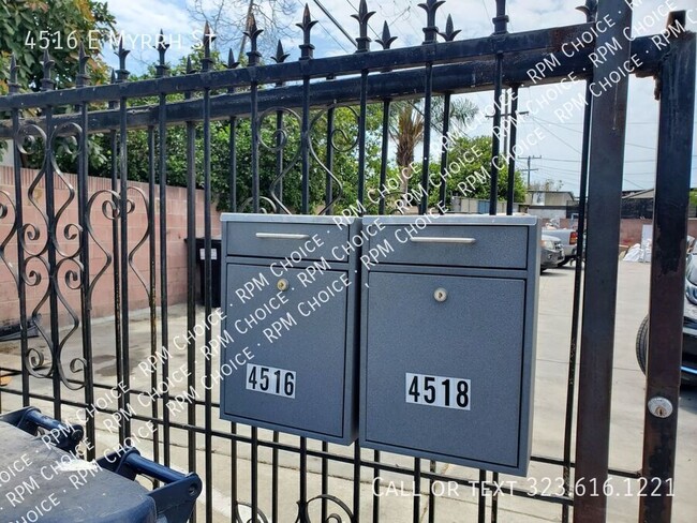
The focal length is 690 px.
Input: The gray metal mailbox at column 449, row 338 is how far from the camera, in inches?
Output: 44.4
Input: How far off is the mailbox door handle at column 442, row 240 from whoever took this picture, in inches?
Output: 44.0
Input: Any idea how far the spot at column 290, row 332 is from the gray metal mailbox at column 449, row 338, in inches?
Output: 11.6
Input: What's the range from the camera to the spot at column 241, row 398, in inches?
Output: 50.9
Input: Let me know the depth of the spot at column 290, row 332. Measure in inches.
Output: 49.0
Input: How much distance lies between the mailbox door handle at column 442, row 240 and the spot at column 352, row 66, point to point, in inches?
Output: 15.4
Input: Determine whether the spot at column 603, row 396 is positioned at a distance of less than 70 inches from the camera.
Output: Yep
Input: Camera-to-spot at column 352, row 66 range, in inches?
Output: 50.4
